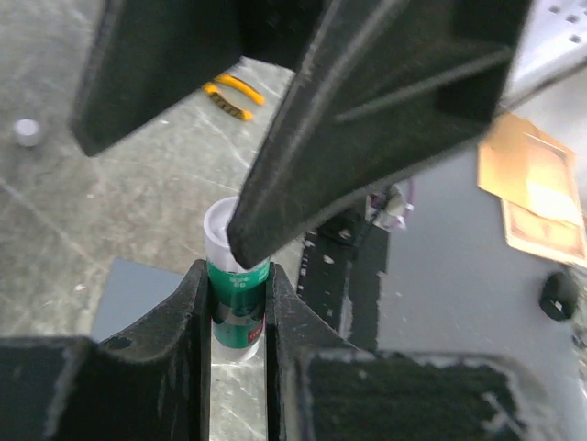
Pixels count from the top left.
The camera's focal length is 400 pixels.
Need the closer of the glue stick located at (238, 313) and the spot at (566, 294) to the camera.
Closer: the glue stick located at (238, 313)
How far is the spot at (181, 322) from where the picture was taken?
Roughly 8.7 cm from the viewpoint.
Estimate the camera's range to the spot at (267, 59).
Maybe 15.8 cm.
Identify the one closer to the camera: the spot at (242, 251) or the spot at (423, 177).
Closer: the spot at (242, 251)
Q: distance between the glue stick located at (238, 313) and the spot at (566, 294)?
Somewhere around 72.2 cm.
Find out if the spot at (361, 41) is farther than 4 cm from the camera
yes
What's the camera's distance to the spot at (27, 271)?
About 34.4 cm from the camera.
